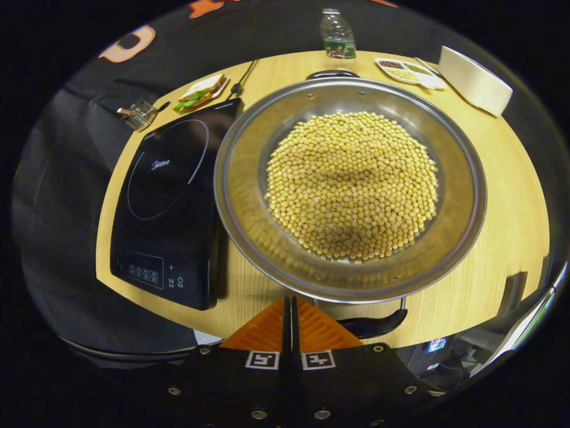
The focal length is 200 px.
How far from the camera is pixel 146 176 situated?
0.260 metres

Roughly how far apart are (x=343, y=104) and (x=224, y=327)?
1.172ft

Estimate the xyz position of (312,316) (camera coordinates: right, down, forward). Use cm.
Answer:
(1.8, 7.7, 10.9)

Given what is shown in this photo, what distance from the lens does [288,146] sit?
0.713 feet

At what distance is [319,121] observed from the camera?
0.216 meters

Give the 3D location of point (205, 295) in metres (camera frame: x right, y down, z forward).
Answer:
(-0.086, 0.098, 0.173)

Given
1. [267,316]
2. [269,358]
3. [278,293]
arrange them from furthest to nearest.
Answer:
[278,293]
[267,316]
[269,358]

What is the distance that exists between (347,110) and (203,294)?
307 mm

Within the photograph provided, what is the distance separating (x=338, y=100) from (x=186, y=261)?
29.2 centimetres

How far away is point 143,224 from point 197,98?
34.0cm

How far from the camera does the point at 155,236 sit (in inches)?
8.37

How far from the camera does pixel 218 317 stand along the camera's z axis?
0.194 m

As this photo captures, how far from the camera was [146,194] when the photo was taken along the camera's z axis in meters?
0.246

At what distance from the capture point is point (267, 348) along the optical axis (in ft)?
0.247

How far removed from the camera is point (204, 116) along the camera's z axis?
0.267 meters

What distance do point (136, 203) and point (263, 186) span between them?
23.0cm

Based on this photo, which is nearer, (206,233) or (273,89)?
(206,233)

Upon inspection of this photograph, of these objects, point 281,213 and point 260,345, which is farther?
point 281,213

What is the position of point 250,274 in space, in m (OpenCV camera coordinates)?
(-0.039, 0.077, 0.202)

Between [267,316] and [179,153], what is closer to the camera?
[267,316]

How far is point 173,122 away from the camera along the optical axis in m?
0.297

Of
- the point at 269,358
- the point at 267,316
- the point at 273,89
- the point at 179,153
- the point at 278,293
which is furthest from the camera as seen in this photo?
the point at 273,89

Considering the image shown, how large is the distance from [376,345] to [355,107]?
0.907 ft
